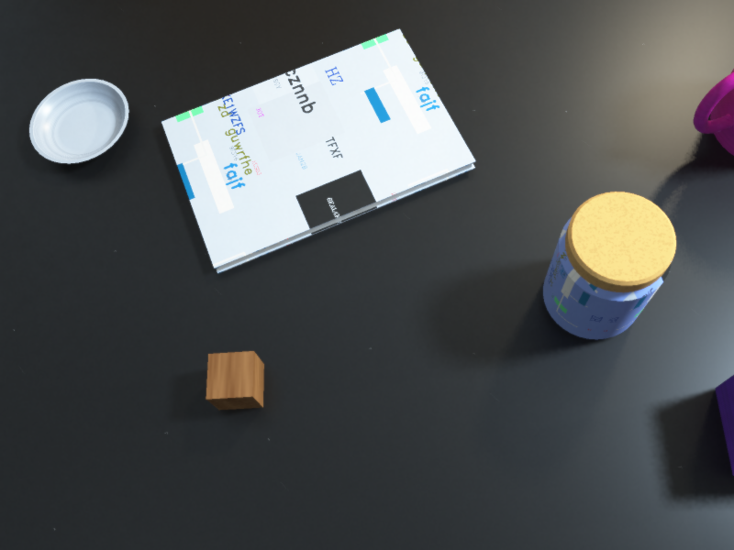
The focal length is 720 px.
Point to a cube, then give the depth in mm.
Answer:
(235, 380), 495 mm

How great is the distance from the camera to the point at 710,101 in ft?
1.663

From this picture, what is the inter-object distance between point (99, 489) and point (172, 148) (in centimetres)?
27.6

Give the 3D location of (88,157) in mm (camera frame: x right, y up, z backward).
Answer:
(-232, 98, -602)

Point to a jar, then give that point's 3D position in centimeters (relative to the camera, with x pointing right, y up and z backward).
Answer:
(608, 264), at (14.5, 0.6, -43.2)

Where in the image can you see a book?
[314,148]

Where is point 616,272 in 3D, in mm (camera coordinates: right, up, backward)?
(148, 1, -430)

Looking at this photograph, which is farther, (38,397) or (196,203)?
(196,203)

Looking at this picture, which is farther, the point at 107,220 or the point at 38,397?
the point at 107,220

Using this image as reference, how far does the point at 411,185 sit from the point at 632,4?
26.8cm

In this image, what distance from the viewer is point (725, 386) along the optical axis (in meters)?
0.479

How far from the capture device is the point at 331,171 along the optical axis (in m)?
0.581

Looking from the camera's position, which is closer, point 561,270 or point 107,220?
point 561,270

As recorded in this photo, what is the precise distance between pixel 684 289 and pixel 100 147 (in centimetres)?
48.5

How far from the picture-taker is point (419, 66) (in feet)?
2.018

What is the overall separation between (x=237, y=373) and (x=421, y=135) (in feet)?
0.797

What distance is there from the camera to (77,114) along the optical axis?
2.085 ft

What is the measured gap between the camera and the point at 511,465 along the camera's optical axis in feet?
1.602

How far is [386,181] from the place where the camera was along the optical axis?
1.879 ft

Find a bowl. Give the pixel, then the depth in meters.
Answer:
(79, 121), 0.632 meters

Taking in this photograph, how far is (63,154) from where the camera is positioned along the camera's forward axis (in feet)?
2.023
